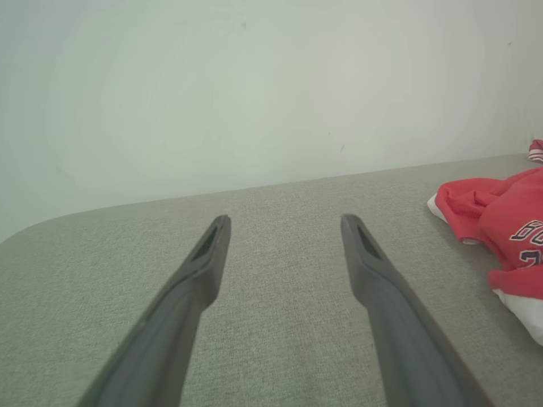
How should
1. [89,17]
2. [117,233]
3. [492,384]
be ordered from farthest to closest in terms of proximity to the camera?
[89,17] → [117,233] → [492,384]

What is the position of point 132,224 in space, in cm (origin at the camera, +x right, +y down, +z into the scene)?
(-18.9, 2.8, 38.0)

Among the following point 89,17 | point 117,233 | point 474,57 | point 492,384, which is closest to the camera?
point 492,384

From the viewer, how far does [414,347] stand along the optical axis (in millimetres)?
66

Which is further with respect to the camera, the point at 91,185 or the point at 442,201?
the point at 91,185

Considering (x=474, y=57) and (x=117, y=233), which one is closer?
(x=117, y=233)

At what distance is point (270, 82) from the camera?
55.2 cm

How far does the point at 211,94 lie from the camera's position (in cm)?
54.8

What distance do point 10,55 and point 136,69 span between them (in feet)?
0.700

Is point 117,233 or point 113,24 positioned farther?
point 113,24

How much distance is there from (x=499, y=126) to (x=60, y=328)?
0.912 metres

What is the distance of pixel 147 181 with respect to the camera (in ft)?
1.973

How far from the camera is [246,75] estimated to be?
1.777 feet

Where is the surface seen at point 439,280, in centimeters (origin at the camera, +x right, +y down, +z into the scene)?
(15.0, 6.9, 23.5)

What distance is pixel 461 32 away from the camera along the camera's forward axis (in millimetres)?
555

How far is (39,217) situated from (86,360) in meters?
0.547

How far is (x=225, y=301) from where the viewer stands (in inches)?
9.35

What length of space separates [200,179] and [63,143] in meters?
0.269

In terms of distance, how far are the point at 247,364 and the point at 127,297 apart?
0.444ft

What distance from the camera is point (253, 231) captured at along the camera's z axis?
326mm

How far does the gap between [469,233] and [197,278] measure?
0.278 meters

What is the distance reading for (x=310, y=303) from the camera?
0.744 feet

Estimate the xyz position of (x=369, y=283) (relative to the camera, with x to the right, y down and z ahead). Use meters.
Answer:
(0.033, 0.027, 0.090)
